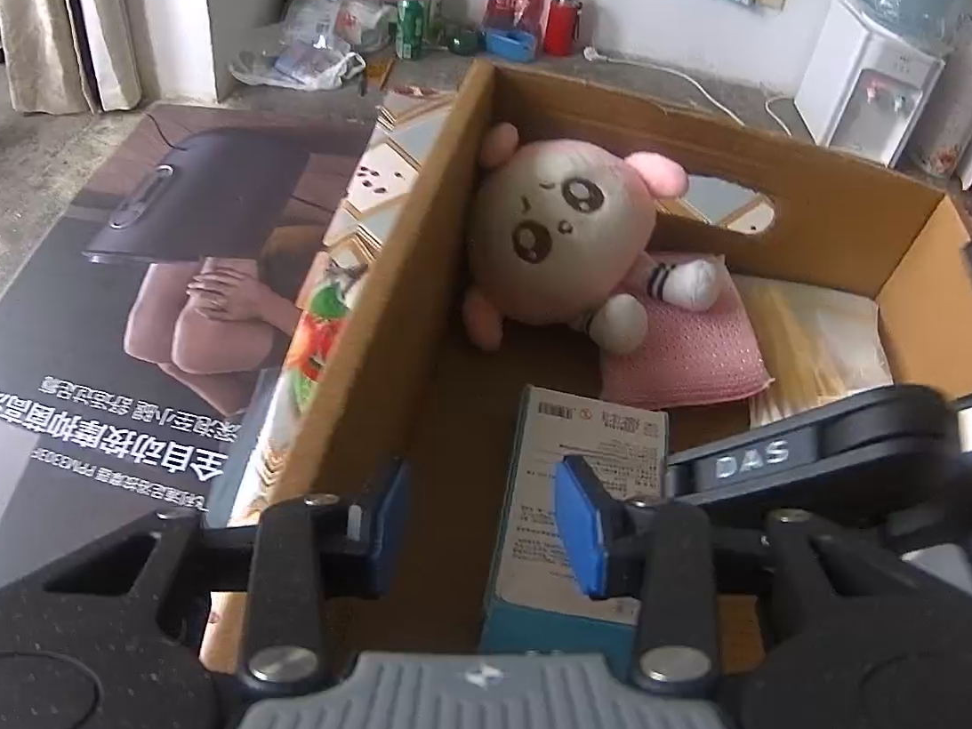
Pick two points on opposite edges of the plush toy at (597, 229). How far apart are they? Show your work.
Real size ≈ 9.7 cm
Endpoints: (591, 337), (603, 150)
Size in the image = √((603 − 591)² + (337 − 150)²) = 187 px
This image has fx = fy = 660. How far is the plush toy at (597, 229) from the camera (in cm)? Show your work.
Depth = focal length × real size / size in the image = 660 × 9.7 / 187 = 34.2 cm
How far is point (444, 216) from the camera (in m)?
0.286
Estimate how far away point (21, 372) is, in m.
0.359
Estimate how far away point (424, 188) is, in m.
0.264
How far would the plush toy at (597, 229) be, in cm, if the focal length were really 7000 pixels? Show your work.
Depth = focal length × real size / size in the image = 7000 × 9.7 / 187 = 363.1 cm
